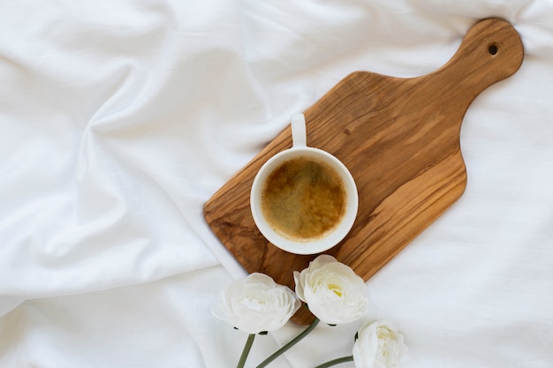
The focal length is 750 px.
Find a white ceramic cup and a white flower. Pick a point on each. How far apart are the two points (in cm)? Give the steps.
White ceramic cup: at (315, 156), depth ≈ 59.2 cm
White flower: at (256, 304), depth ≈ 55.9 cm
Gap across the image ≈ 12.0 cm
Depth gap = 59.2 - 55.9 = 3.3 cm
Straight-line distance = √(gap across the image² + depth gap²) = √(12.0² + 3.3²) = 12.4 cm
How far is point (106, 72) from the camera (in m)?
0.609
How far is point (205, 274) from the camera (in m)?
0.612
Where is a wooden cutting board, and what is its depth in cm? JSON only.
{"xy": [379, 156], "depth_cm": 61.0}
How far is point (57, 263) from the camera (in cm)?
59.5
